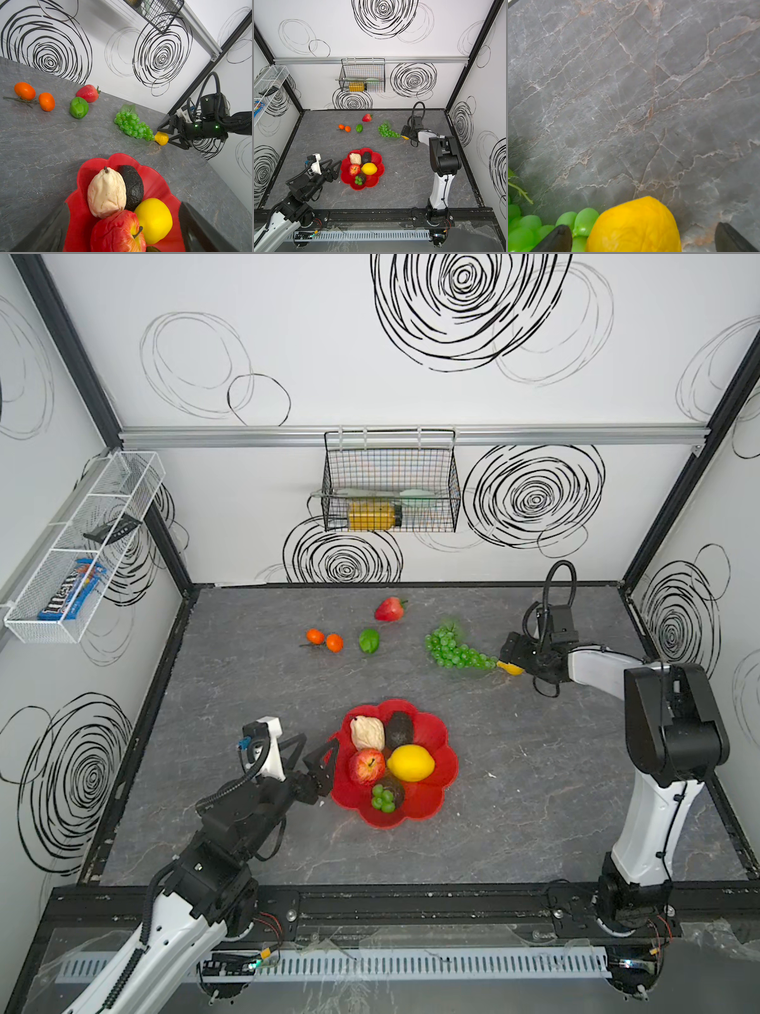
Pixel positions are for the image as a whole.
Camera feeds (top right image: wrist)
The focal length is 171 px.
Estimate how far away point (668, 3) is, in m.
0.139
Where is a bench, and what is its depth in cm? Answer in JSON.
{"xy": [720, 89], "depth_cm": 11.8}
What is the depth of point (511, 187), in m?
0.173
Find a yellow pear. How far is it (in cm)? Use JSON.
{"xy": [633, 247], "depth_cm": 7.8}
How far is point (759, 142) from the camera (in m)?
0.107
